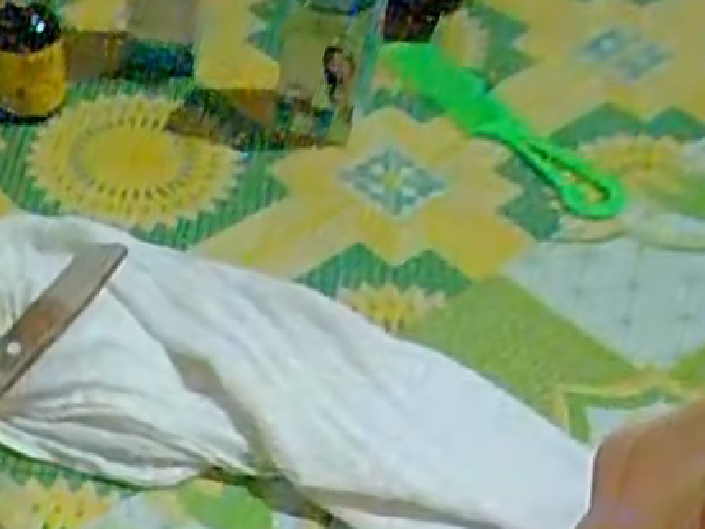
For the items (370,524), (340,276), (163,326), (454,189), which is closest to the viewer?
(370,524)

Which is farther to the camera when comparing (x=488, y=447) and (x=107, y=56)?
(x=107, y=56)

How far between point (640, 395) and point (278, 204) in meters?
0.199

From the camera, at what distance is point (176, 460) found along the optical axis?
0.464 m

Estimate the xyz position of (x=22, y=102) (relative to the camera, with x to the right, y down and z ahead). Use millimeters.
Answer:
(-187, -94, 636)

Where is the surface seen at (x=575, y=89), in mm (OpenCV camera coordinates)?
(124, -100, 716)

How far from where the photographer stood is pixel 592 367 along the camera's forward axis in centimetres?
54.8

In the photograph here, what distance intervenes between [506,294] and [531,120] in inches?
5.81

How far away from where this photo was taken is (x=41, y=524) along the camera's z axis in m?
0.438

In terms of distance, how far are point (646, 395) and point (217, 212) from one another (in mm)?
221

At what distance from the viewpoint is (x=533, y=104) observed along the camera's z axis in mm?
699

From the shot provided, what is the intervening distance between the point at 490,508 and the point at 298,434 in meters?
0.080

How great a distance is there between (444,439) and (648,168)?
0.242 metres

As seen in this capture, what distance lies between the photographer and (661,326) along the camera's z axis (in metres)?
0.577

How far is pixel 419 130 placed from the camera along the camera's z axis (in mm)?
661

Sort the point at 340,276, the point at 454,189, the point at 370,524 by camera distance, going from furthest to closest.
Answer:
the point at 454,189 > the point at 340,276 > the point at 370,524

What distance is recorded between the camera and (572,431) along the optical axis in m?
0.506

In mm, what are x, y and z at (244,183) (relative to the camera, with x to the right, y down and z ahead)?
(-58, -43, 611)

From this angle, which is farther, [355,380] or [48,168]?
[48,168]

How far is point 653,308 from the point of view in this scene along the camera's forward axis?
58.8 centimetres

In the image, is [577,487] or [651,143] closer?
[577,487]

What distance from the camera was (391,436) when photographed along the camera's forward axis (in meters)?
0.471

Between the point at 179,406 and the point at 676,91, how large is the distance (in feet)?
1.259
